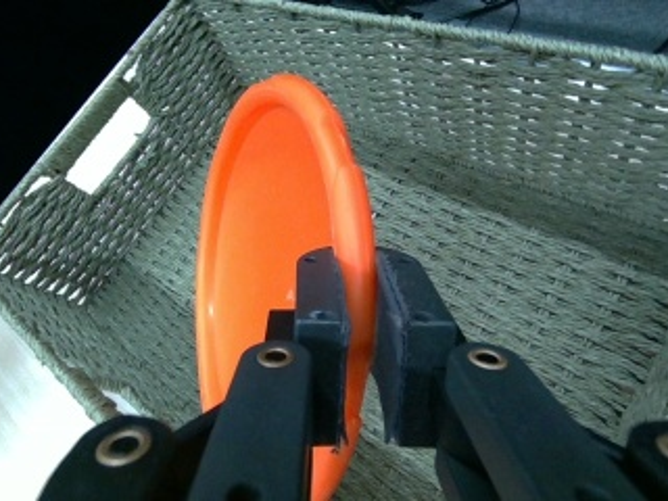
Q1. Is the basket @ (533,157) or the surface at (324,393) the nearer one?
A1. surface at (324,393)

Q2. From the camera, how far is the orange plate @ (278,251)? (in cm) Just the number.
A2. 20.2

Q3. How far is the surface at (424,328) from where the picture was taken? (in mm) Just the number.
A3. 72

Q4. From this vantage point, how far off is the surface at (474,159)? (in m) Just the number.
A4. 0.318

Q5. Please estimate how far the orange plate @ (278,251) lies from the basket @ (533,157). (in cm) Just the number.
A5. 17.5

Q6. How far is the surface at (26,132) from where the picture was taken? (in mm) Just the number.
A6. 656

